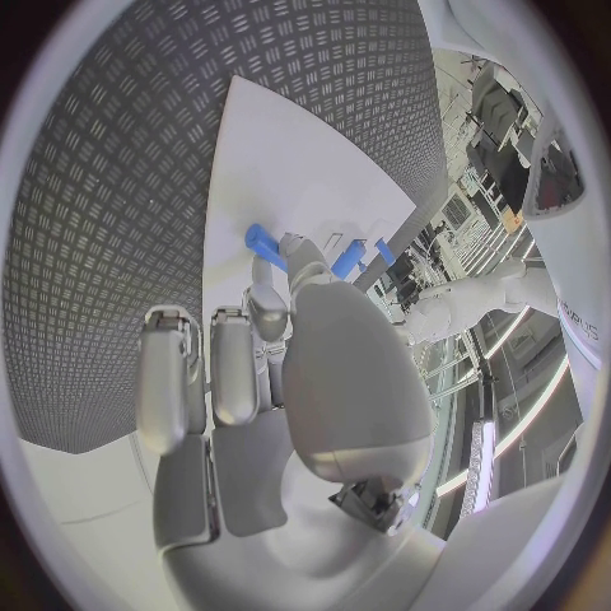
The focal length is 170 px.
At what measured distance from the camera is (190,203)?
78mm

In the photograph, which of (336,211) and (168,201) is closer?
(168,201)

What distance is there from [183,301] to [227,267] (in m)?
0.046

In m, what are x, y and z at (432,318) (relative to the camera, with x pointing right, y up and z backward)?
(0.308, -0.027, -0.329)

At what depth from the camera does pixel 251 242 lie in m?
0.112

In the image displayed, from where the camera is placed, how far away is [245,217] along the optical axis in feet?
0.346

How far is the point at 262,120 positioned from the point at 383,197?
18.7 centimetres

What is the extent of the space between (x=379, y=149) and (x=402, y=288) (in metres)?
1.831

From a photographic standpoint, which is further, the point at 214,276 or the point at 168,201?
the point at 214,276

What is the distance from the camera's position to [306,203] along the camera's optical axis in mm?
129

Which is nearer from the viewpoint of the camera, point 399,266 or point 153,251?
point 153,251

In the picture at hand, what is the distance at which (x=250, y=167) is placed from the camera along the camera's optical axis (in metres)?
0.082

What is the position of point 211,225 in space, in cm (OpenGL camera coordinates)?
(-5.5, 3.9, -9.5)

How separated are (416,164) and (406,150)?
56 millimetres

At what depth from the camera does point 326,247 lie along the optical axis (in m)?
0.179

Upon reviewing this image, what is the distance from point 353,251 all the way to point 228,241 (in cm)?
13.9

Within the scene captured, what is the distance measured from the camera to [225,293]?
151 millimetres

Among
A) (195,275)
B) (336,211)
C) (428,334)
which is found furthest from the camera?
(428,334)

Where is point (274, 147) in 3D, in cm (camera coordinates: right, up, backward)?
(-1.4, 7.1, -8.1)

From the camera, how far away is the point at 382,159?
138mm

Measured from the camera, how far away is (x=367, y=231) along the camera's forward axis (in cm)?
23.6

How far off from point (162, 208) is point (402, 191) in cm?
29.2

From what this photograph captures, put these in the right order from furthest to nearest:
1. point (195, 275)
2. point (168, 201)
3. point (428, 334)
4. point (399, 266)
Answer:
1. point (399, 266)
2. point (428, 334)
3. point (195, 275)
4. point (168, 201)
